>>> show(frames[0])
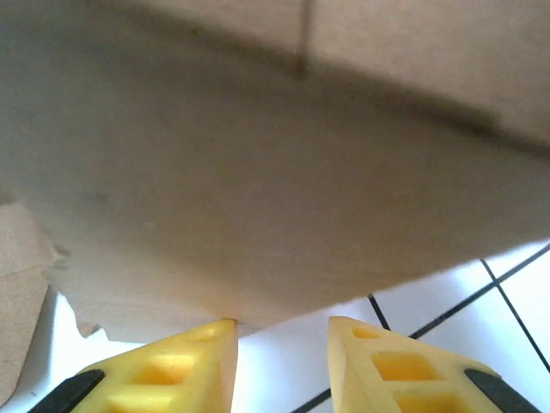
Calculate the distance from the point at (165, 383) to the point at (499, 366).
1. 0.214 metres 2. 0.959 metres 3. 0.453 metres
1. 0.214 metres
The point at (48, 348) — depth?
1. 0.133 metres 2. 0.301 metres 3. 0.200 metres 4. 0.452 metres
1. 0.133 metres
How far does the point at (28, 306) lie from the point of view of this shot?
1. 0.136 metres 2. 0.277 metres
1. 0.136 metres
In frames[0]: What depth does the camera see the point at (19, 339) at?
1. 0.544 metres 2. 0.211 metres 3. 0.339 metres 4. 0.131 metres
4. 0.131 metres
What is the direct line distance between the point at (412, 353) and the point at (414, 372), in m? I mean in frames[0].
0.004 metres
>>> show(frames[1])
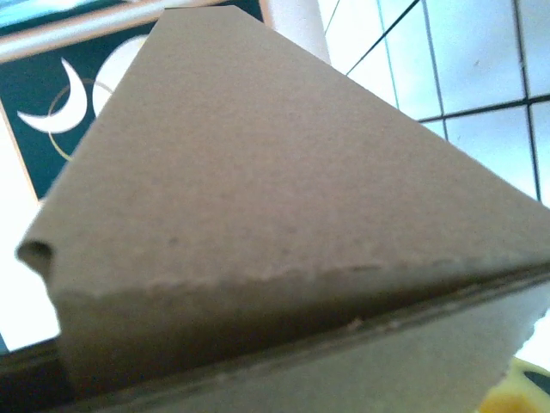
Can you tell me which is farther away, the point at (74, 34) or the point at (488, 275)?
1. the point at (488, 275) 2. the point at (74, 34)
2. the point at (74, 34)
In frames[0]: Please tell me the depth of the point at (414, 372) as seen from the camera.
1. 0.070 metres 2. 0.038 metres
1. 0.070 metres
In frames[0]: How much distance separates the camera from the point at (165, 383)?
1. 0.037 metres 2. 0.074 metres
2. 0.074 metres
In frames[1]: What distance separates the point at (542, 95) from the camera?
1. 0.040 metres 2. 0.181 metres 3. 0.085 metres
2. 0.181 metres
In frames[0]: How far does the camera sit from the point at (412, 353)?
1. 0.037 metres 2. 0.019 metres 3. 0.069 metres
3. 0.069 metres
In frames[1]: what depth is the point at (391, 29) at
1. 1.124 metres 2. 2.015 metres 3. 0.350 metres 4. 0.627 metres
3. 0.350 metres
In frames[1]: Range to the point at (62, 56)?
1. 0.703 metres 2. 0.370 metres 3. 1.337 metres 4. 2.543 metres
1. 0.703 metres
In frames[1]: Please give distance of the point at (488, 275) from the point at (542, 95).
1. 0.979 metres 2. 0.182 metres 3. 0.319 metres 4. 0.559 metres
2. 0.182 metres
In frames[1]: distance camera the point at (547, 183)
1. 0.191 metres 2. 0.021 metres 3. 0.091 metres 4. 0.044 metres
1. 0.191 metres
